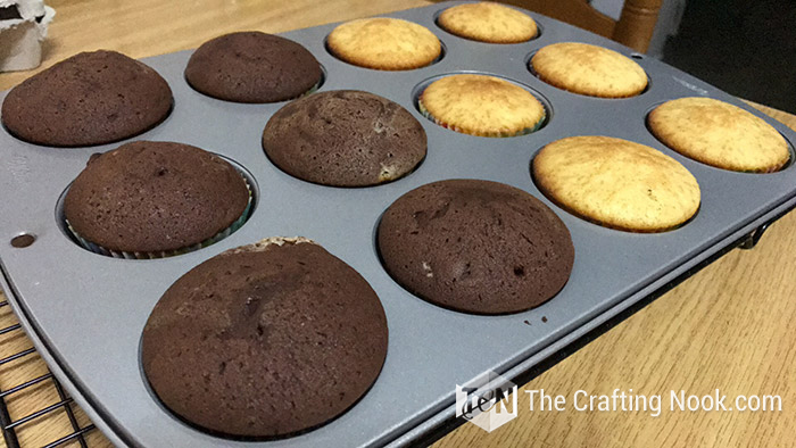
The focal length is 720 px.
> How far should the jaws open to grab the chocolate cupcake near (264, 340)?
around 68 mm
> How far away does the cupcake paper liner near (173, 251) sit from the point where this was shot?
around 246 mm
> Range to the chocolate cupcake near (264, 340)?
around 197 mm
